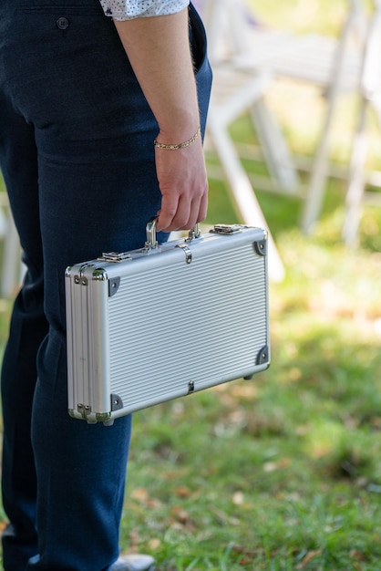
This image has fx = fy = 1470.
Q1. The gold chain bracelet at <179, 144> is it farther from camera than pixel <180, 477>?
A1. Nope

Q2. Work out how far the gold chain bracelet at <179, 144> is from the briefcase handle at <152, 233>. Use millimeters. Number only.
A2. 160

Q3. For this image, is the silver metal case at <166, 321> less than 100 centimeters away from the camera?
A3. Nope

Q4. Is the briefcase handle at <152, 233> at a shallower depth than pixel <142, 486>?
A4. Yep

